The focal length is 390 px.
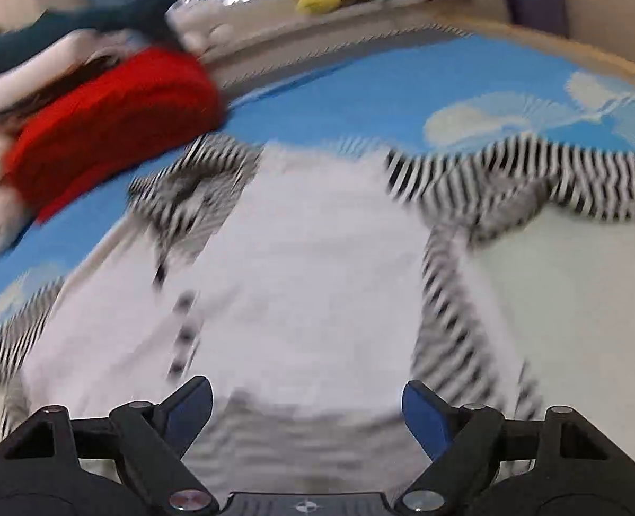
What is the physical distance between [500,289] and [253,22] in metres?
1.376

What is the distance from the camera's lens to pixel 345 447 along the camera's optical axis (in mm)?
243

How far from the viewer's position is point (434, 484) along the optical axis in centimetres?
6.0

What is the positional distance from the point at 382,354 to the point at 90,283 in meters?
0.400

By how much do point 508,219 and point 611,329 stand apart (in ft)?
0.504

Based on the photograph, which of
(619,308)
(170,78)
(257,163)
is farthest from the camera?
(170,78)

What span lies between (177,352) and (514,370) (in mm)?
285

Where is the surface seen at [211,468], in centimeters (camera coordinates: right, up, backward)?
(-7.7, -15.0, -25.6)

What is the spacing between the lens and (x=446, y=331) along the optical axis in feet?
0.960

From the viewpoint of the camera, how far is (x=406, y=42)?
3.587ft

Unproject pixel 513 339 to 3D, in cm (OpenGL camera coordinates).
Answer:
(14.5, -5.7, -26.7)

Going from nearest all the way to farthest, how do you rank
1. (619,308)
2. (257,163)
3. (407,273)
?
(619,308) → (407,273) → (257,163)

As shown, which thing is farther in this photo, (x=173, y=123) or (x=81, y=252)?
(x=173, y=123)

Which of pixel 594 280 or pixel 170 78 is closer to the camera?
pixel 594 280

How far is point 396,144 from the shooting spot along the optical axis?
56.6 centimetres

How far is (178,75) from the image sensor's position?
84.7cm

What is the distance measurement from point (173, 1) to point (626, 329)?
112.9 centimetres

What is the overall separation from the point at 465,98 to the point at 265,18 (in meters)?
0.994

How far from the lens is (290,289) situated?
0.379 meters

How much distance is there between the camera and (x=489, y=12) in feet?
3.590

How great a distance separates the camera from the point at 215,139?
2.204 feet

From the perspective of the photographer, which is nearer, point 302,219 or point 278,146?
point 302,219

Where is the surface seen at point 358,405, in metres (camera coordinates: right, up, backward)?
(0.029, -0.103, -0.268)
